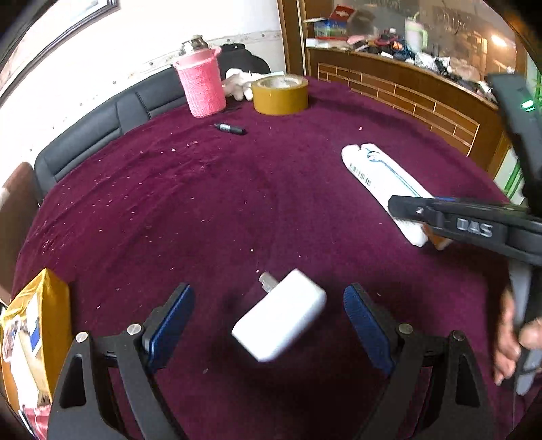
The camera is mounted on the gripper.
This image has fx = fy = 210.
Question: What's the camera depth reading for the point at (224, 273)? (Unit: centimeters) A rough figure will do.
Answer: 15 cm

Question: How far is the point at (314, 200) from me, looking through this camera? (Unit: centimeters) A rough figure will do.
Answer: 19 cm

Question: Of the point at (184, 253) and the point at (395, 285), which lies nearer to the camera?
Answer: the point at (395, 285)

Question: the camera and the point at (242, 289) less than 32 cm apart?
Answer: yes

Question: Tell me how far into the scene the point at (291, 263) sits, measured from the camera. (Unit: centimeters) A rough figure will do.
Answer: 15 cm

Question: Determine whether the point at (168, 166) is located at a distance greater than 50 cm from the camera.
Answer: no

